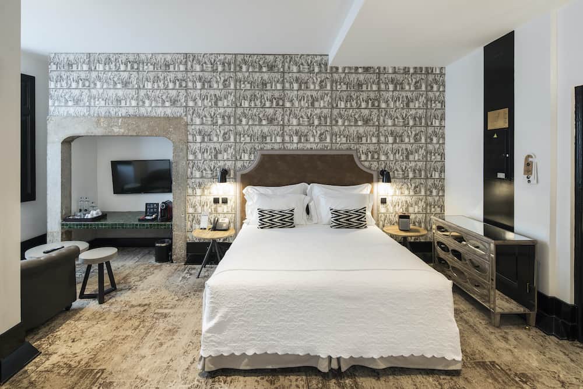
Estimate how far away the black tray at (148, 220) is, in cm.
505.1
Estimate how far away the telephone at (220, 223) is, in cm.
483.2
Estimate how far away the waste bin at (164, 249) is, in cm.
500.0
